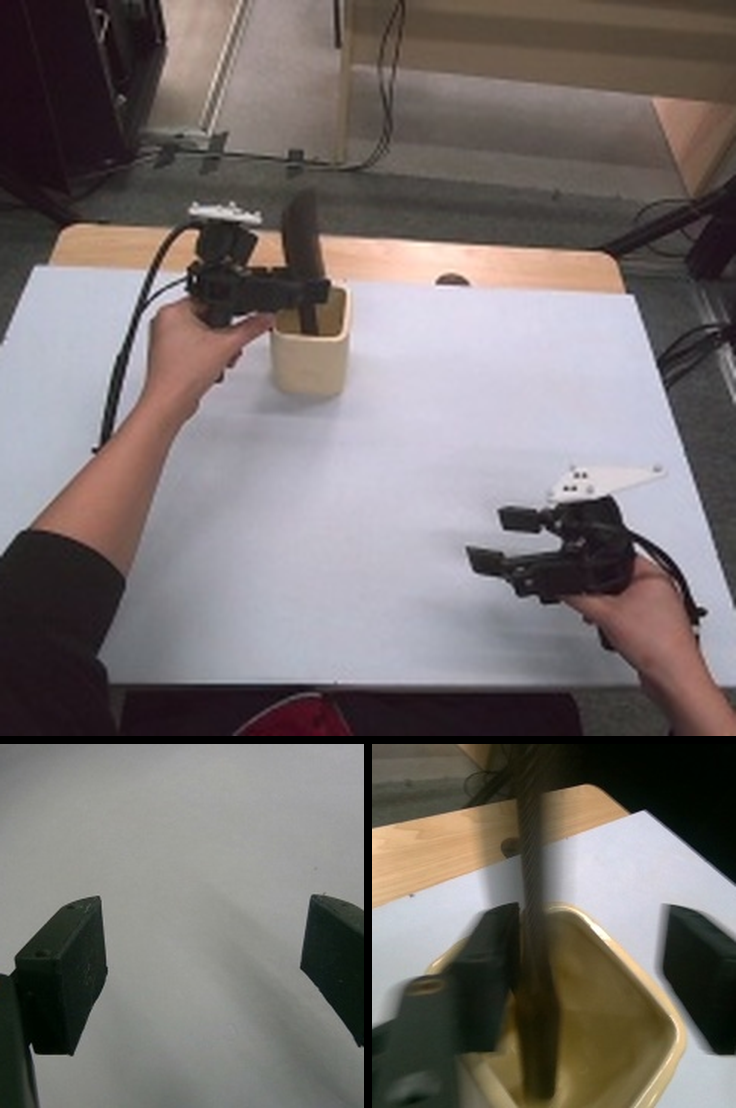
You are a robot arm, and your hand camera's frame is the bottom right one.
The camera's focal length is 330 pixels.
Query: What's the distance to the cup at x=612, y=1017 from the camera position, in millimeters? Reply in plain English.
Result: The cup at x=612, y=1017 is at a depth of 159 millimeters.
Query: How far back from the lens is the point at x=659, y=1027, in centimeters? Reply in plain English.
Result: The depth of the point at x=659, y=1027 is 13.5 centimeters.
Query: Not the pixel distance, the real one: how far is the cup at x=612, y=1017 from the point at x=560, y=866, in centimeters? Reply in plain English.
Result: A straight line from the cup at x=612, y=1017 to the point at x=560, y=866 would be 22.7 centimeters long.
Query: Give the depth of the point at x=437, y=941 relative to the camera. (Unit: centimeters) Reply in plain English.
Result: From the viewpoint of this photo, the point at x=437, y=941 is 24.3 centimeters away.
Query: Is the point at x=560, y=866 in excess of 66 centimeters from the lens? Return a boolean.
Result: false
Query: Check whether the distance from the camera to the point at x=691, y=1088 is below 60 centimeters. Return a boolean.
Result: true
